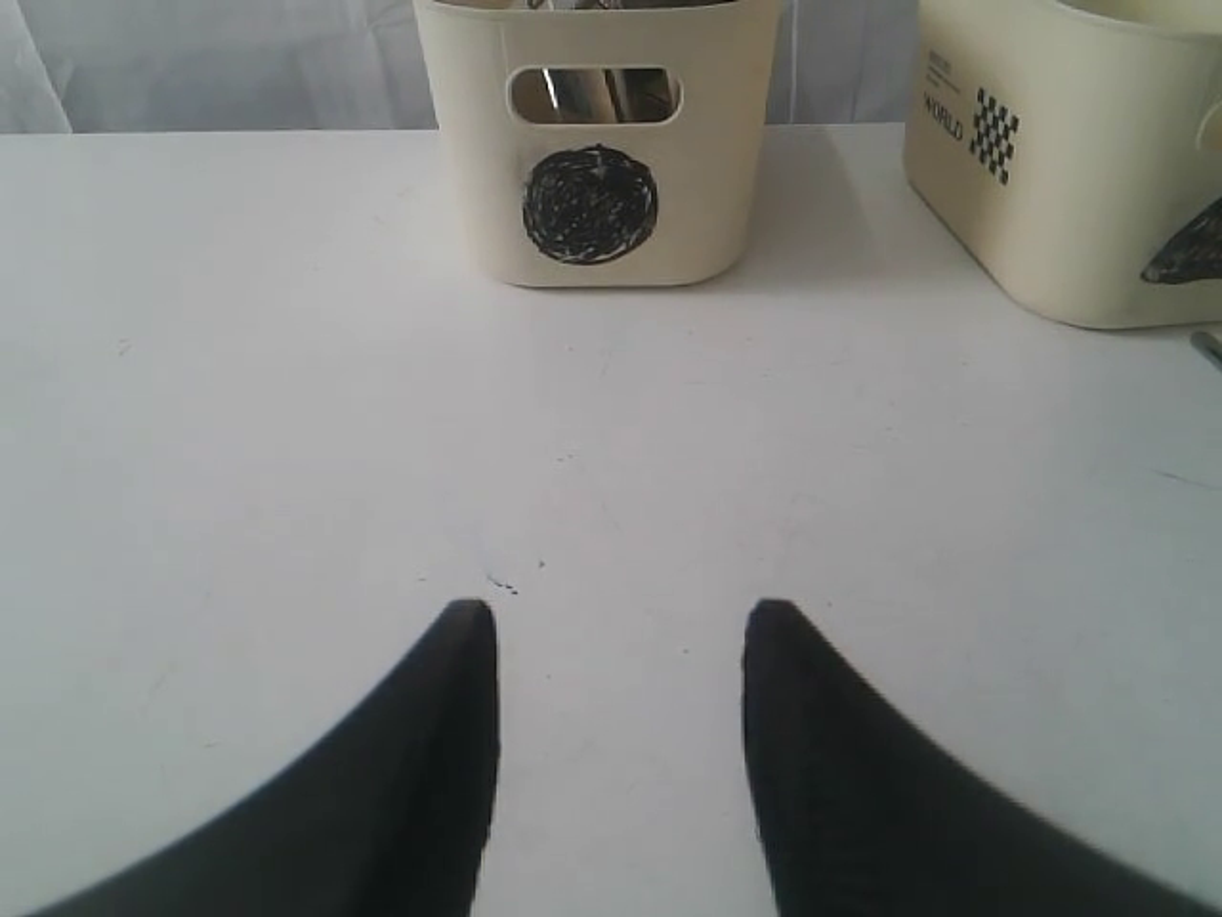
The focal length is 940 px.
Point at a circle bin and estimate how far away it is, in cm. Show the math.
Location: (621, 201)
Opposite edges: (443, 143), (760, 143)
Size in pixels = 760 - 443 = 317 px
Real size ≈ 15.5 cm
Distance from the camera = focal length · real size / size in pixels = 940 · 15.5 / 317 = 46.0 cm
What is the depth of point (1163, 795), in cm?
26.5
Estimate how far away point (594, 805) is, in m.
0.265
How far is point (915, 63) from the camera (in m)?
0.552
